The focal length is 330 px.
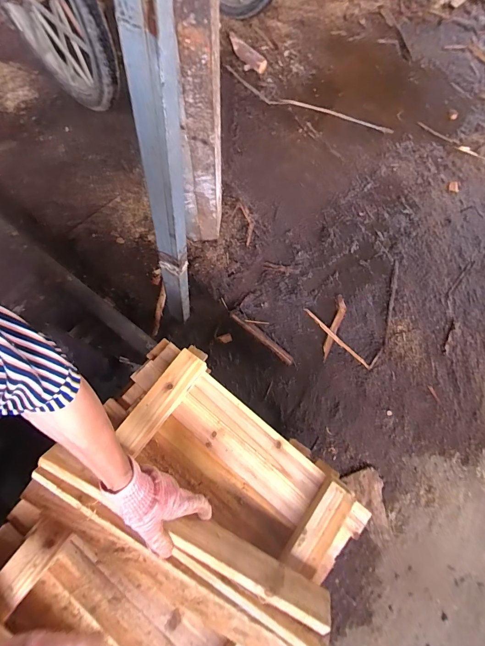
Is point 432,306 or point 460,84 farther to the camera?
point 460,84

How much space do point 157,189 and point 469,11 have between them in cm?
204.9

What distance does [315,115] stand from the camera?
133.6 centimetres

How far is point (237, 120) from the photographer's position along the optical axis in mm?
1296

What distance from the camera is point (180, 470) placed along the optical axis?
0.602 meters

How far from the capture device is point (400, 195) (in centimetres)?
125.2

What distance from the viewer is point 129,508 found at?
438mm

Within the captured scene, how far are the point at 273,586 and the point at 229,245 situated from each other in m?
0.898

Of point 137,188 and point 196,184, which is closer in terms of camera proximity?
point 196,184

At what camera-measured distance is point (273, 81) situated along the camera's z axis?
137.1 cm

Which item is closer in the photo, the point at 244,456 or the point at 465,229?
the point at 244,456

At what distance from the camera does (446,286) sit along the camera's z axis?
113.9 cm

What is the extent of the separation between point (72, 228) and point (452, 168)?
4.764 feet

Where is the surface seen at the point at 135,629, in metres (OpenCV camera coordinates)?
(-0.172, 0.492, 0.526)

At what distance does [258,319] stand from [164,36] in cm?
76.1

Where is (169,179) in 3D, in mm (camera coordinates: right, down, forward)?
(-119, -235, 540)

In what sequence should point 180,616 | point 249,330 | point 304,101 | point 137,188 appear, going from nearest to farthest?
point 180,616, point 249,330, point 137,188, point 304,101

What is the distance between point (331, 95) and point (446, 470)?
4.812ft

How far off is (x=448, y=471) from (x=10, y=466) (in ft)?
3.901

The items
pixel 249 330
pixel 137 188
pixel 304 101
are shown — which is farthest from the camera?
pixel 304 101

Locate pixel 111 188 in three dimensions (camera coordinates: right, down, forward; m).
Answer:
(-0.464, -0.478, 1.164)

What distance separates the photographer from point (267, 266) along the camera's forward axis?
110.5 centimetres

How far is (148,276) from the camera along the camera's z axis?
1051mm
